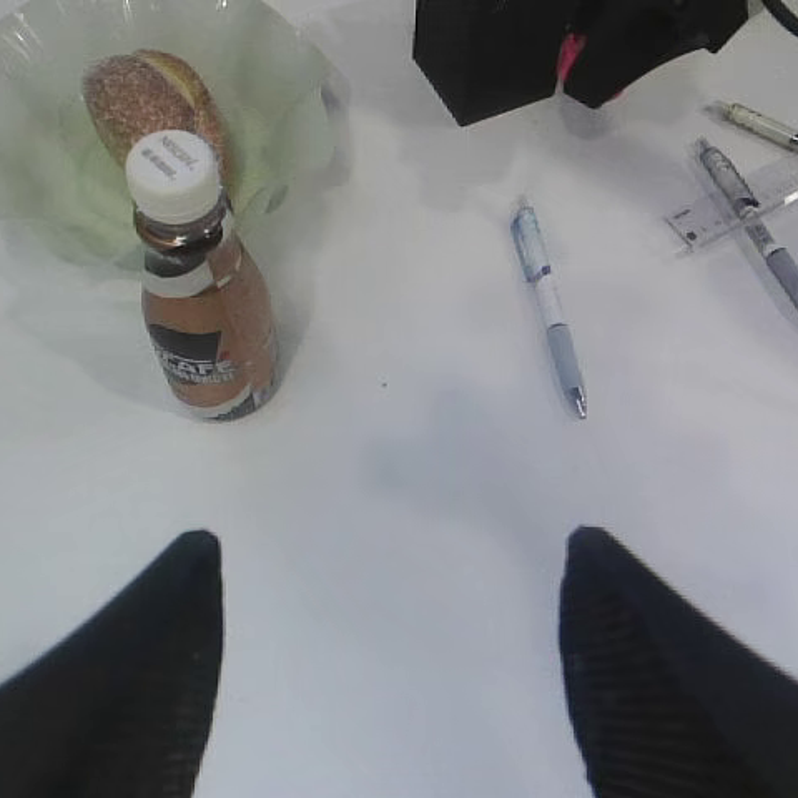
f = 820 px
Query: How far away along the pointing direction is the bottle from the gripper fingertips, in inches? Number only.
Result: 8.9
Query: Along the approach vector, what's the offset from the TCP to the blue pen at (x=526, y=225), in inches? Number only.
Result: 14.9
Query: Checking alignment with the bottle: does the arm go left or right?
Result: left
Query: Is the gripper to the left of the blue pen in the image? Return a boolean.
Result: true
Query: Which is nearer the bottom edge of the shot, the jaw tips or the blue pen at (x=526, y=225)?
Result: the jaw tips
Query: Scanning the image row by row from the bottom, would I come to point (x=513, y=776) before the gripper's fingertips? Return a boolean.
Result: true
